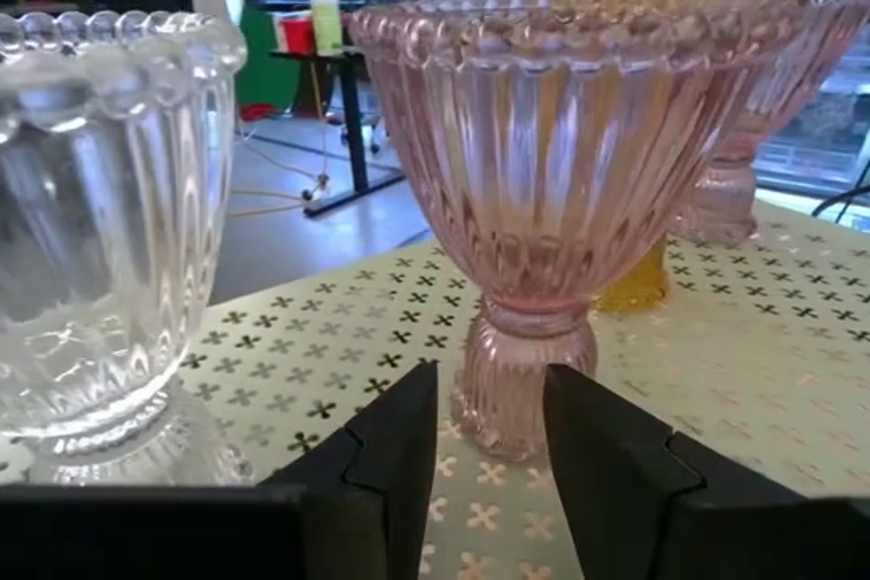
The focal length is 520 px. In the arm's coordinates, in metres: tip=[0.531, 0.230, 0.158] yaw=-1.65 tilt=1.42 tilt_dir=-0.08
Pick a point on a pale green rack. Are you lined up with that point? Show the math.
Pale green rack: pixel (824, 371)
Spot straight below the gripper: (489, 386)
Offset right in the image ≈ 0.093 m
Offset up in the image ≈ 0.026 m
Image right, in the arm's axes = (cos(yaw), sin(yaw)) = (cos(-1.65), sin(-1.65)) = (-0.079, -0.997)
Image up, in the arm's axes = (-sin(yaw), cos(yaw)) = (0.997, -0.079)
Move = offset right × image right + offset up × image up = 0.093 × (-0.079, -0.997) + 0.026 × (0.997, -0.079) = (0.019, -0.095) m
Goal = tip + move = (0.531, 0.230) + (0.019, -0.095) = (0.550, 0.135) m
Length of the move = √(0.019² + (-0.095)²) = 0.097 m
Lined up (within 0.02 m)? 0.097 ≥ 0.02, so no
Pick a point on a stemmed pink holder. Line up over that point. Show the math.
Stemmed pink holder: pixel (567, 192)
Spot straight below the gripper: (489, 386)
Offset right in the image ≈ 0.009 m
Offset up in the image ≈ -0.011 m (measured parallel to the ground, though from here the point appears above the landing spot)
Image right, in the arm's axes = (cos(yaw), sin(yaw)) = (cos(-1.65), sin(-1.65)) = (-0.079, -0.997)
Image up, in the arm's axes = (-sin(yaw), cos(yaw)) = (0.997, -0.079)
Move = offset right × image right + offset up × image up = 0.009 × (-0.079, -0.997) + (-0.011) × (0.997, -0.079) = (-0.012, -0.008) m
Goal = tip + move = (0.531, 0.230) + (-0.012, -0.008) = (0.519, 0.222) m
Length of the move = √((-0.012)² + (-0.008)²) = 0.014 m
Already lined up (within 0.02 m)? 0.014 < 0.02, so yes
